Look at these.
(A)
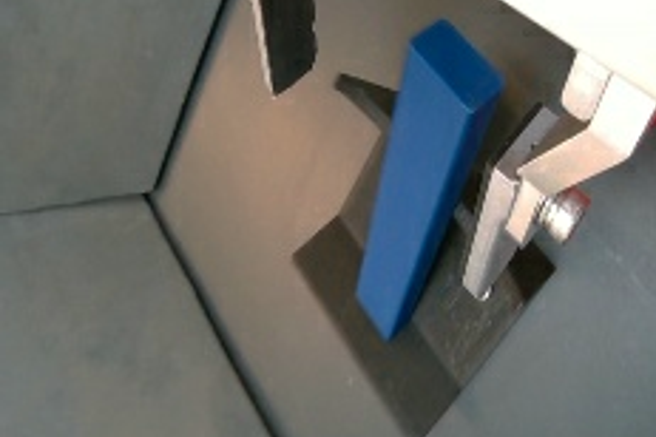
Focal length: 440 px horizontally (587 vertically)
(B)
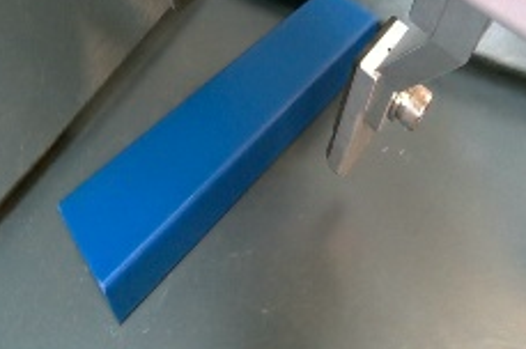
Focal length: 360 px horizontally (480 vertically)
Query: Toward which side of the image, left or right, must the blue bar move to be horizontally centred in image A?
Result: Left
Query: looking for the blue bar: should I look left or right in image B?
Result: Left
